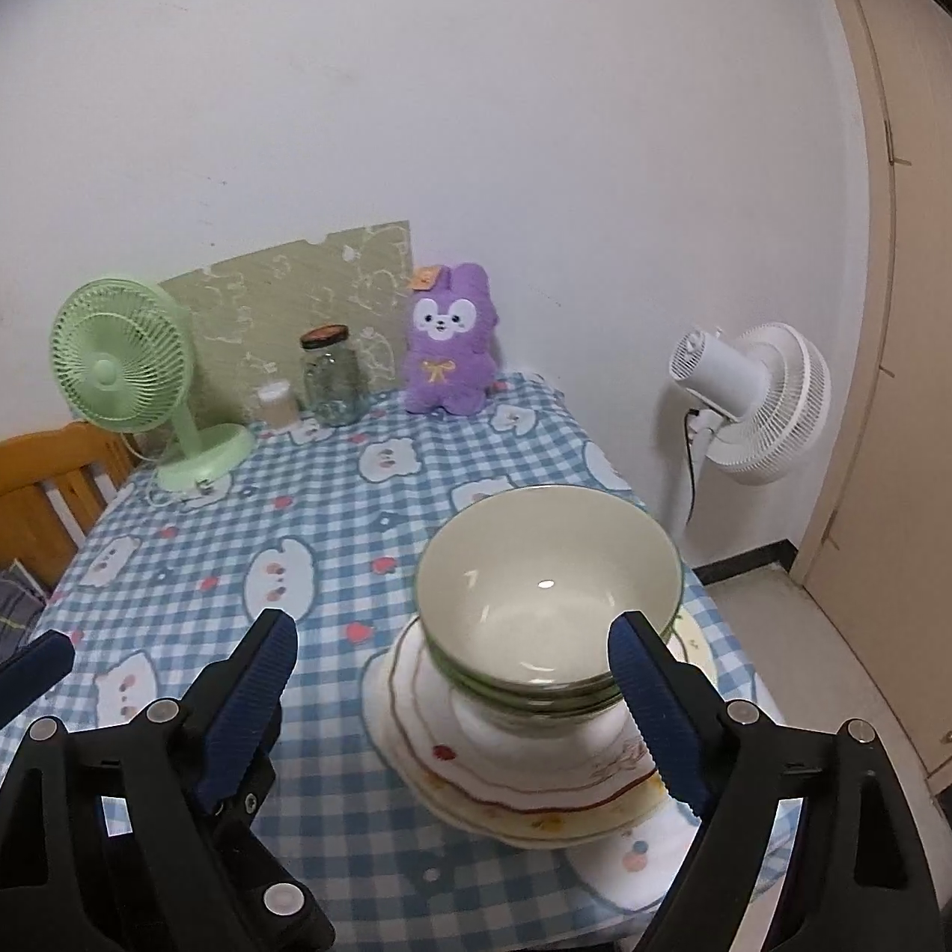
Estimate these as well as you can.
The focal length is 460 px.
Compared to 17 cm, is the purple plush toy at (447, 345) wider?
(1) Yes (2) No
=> 2
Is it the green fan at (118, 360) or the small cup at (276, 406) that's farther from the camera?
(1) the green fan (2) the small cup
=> 2
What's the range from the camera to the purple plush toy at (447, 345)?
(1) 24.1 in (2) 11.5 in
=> 1
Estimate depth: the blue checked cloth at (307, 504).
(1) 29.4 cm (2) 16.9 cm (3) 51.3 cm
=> 3
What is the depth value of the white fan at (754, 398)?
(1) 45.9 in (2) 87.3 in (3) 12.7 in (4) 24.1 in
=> 4
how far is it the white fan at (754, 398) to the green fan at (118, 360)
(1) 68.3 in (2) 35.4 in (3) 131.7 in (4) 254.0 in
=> 2
